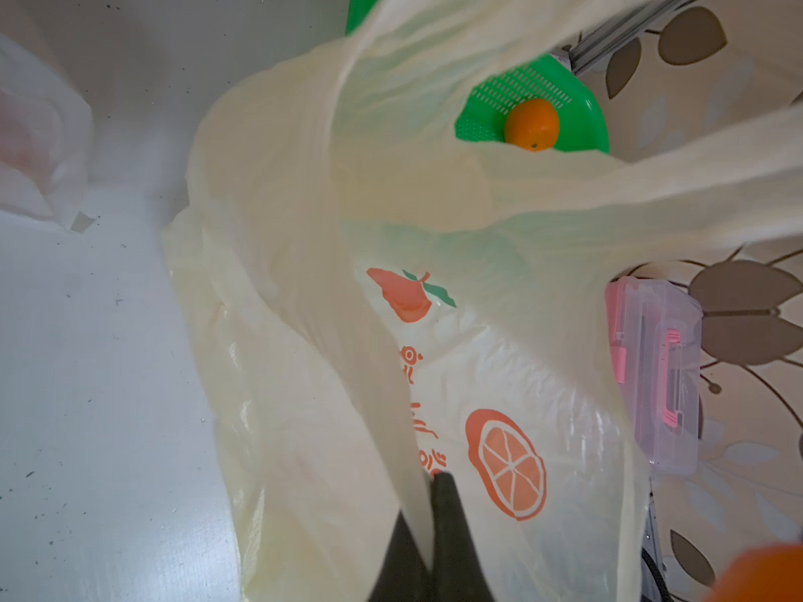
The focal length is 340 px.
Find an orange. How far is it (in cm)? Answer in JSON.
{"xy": [532, 126], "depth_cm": 45.7}
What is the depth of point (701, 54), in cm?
51.2
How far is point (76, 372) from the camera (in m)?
0.26
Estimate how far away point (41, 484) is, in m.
0.24
